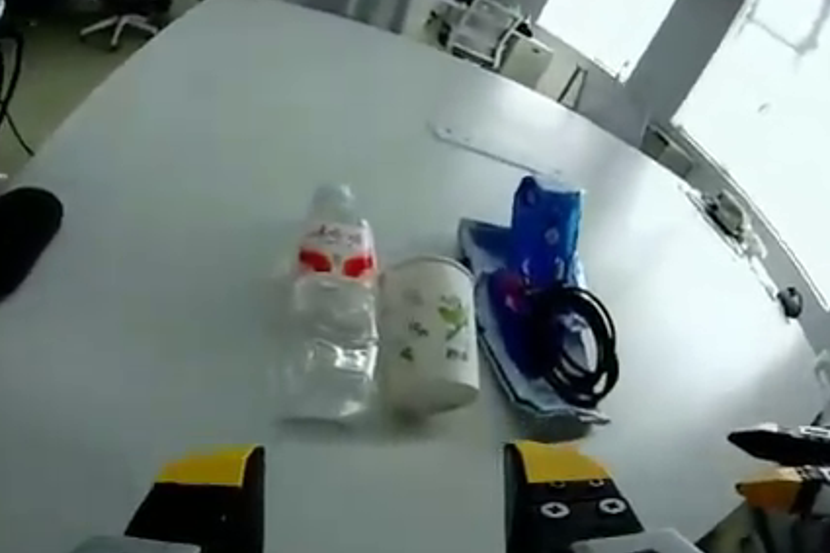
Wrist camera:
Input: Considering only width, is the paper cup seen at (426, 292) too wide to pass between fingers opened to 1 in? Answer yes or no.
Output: yes
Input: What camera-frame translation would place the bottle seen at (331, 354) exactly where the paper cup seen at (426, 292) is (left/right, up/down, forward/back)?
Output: 2.3 in right, 1.5 in up, 0.3 in back
